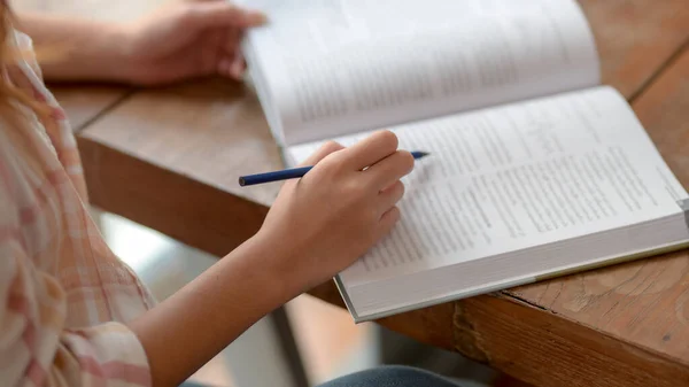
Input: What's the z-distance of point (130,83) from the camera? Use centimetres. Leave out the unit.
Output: 113.3
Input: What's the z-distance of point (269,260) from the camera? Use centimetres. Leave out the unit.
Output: 90.4
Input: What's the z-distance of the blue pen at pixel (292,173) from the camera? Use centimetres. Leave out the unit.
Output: 94.7
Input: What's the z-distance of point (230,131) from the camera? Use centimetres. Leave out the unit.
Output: 107.4
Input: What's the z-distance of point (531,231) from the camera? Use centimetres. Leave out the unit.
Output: 93.3
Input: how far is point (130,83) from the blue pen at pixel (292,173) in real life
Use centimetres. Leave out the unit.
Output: 25.4
